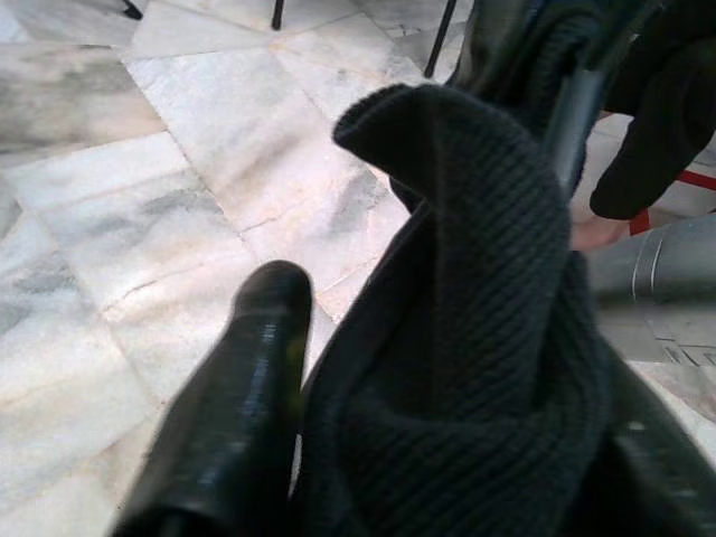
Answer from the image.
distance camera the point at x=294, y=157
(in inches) 39.7 in
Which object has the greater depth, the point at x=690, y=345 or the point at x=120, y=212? the point at x=120, y=212
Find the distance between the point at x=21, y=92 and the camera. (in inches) 38.5 in
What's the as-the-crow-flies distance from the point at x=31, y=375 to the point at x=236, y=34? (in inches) 35.7 in
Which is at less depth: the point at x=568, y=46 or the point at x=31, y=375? the point at x=568, y=46
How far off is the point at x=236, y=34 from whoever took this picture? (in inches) 45.4 in
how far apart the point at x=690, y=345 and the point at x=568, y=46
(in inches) 12.6 in
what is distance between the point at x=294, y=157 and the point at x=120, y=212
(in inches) 14.7 in
